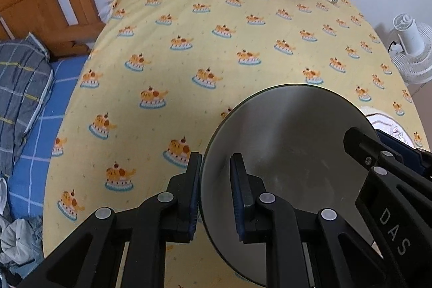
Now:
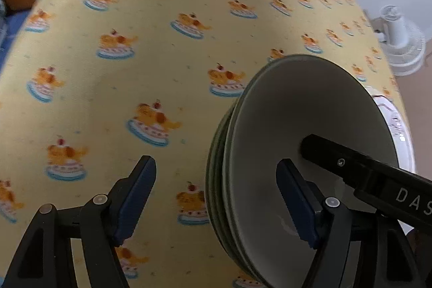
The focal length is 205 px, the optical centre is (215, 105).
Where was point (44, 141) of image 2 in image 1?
[103, 165]
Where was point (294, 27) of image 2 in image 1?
[295, 64]
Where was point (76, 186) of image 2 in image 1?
[126, 195]
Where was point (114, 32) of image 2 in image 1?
[150, 88]
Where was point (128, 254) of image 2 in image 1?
hidden
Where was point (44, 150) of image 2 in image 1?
[103, 170]
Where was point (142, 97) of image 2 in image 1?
[173, 135]
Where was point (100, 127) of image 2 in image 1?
[144, 156]
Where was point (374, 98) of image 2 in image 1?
[369, 117]
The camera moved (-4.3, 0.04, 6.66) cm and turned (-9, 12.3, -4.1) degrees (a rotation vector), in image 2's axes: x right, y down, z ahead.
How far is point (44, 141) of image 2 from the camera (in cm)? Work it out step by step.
Same point in image 1: (103, 165)
Lens distortion: too large to triangulate
Depth ≈ 12.5 cm
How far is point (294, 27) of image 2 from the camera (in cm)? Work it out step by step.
Same point in image 1: (295, 64)
Lens distortion: too large to triangulate
Depth ≈ 27.2 cm
